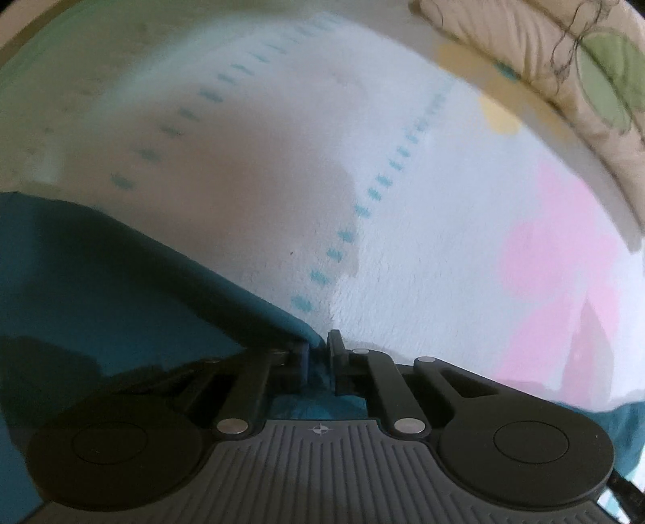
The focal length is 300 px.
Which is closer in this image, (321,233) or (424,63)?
(321,233)

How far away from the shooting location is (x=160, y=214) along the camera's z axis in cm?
16.8

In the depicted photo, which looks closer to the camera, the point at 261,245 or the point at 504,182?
the point at 261,245

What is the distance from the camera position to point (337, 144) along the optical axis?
20.5cm

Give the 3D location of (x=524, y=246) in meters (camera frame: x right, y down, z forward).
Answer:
(0.175, -0.019, 0.205)

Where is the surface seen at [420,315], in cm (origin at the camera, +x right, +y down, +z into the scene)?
(6.6, 2.8, 17.5)

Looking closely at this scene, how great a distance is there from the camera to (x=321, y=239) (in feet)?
0.594

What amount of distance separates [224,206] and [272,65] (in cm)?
15.1

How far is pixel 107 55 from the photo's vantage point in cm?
20.6

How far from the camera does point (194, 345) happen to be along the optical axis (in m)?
0.138

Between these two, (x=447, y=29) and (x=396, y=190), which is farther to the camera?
(x=447, y=29)

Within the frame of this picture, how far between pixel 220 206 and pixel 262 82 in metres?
0.125

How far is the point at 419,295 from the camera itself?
0.179m

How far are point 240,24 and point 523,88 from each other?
387 mm

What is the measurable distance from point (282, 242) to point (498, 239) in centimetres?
16.4

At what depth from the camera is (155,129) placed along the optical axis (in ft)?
0.613

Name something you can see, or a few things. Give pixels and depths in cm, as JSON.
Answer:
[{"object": "small compass-like emblem", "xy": [317, 430], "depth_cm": 6.0}]

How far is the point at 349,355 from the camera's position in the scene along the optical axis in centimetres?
10.2
